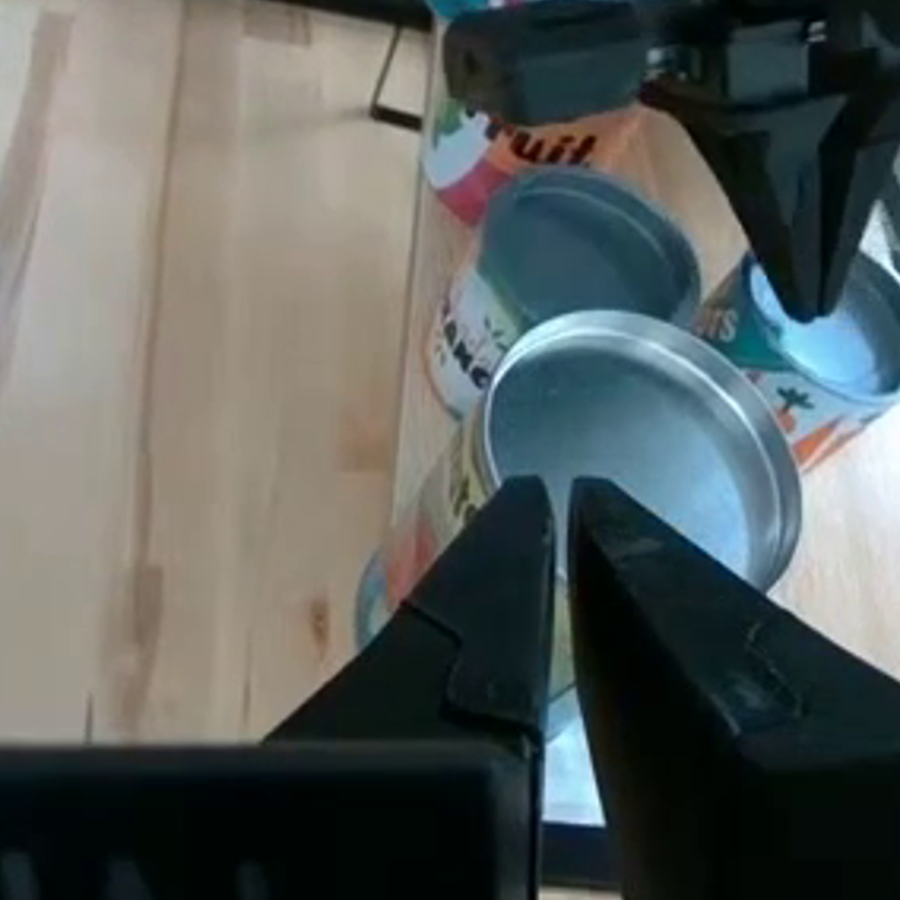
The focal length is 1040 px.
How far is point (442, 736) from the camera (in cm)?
5.9
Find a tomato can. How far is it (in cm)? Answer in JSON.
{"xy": [575, 251], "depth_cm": 28.5}
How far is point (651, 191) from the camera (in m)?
0.393
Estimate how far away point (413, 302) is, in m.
0.326
